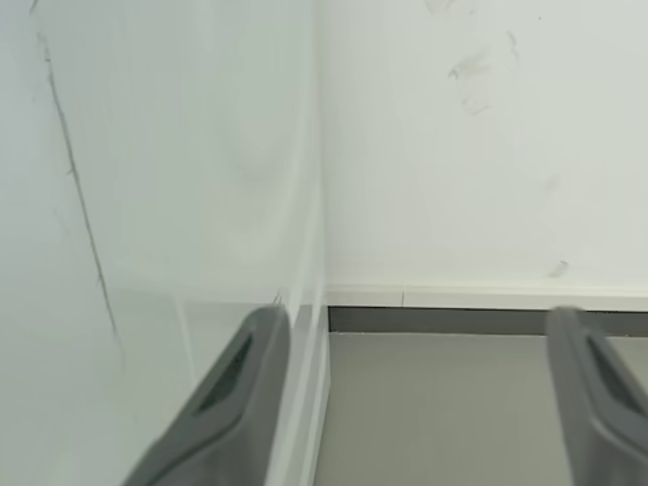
Along the camera's viewing axis, the spot at pixel column 142, row 137 is twenty-four centimetres out.
The camera's distance to the spot at pixel column 453, row 36 comes out to seventy-five centimetres.
Measured from the camera, the closer of the spot at pixel column 436, row 248 and the spot at pixel column 314, row 470 is the spot at pixel column 314, row 470.
The image puts the spot at pixel column 599, row 206 at a depth of eighty centimetres.
The camera sees the spot at pixel column 352, row 179 at a depth of eighty-four centimetres.
Along the camera's viewing axis, the spot at pixel column 486, row 13 is seventy-three centimetres out.
The real-world distance between the spot at pixel column 352, row 179 and the spot at pixel column 453, row 36 is approximately twenty-one centimetres.
